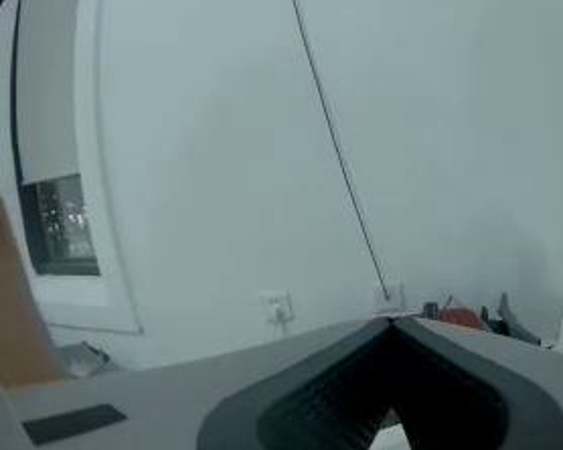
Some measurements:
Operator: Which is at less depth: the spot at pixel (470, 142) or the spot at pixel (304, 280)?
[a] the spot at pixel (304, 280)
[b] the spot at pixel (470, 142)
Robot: b
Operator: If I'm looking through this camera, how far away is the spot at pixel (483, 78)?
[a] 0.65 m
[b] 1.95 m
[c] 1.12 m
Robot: a
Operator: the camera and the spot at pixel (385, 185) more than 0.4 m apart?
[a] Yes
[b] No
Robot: a
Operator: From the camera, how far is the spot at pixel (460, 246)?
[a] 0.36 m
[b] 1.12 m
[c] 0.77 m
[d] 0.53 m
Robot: c
